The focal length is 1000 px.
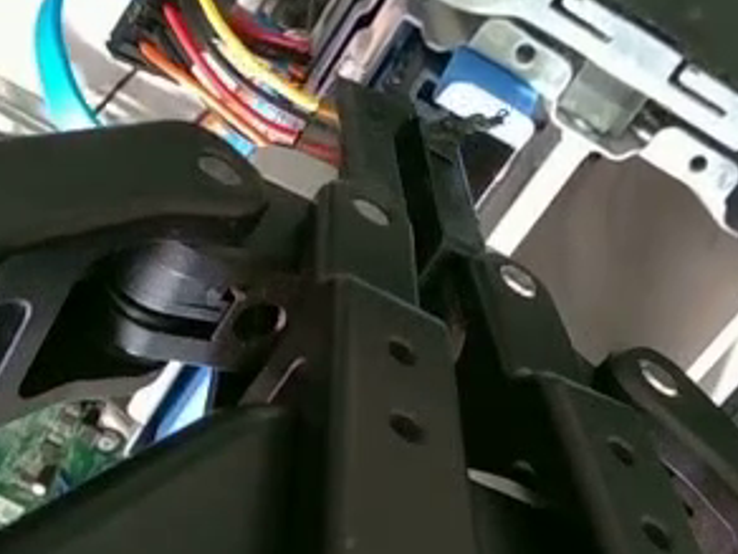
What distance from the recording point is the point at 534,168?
0.177 meters

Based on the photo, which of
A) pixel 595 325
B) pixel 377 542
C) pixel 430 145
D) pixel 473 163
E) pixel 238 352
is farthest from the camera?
pixel 595 325

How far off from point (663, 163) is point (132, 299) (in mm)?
100

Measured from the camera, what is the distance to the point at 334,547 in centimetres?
6.9

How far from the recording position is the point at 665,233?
25.1cm

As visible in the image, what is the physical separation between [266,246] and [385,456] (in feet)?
0.137

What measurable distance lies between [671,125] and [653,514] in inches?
3.74

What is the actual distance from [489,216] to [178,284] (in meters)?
0.084

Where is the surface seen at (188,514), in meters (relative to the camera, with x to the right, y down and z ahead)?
(-0.013, 0.017, 0.074)

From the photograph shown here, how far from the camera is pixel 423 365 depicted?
0.307 ft

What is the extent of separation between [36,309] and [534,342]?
0.056 meters

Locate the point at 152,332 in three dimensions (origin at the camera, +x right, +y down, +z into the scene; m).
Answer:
(-0.024, 0.006, 0.112)

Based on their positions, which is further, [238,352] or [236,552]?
[238,352]

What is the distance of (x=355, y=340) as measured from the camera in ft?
0.299

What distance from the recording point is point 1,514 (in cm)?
38.7

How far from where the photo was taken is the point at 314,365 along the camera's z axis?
9.2 cm

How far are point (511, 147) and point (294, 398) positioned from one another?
0.094 metres

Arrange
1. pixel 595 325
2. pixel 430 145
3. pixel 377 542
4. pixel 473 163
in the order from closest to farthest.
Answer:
pixel 377 542 < pixel 430 145 < pixel 473 163 < pixel 595 325

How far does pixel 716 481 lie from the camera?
0.361ft

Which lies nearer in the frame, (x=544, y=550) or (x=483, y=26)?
(x=544, y=550)

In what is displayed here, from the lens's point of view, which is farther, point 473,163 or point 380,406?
point 473,163

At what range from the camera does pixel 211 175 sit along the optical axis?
0.109 metres

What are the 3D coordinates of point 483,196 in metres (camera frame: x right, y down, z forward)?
(0.020, -0.015, 0.180)
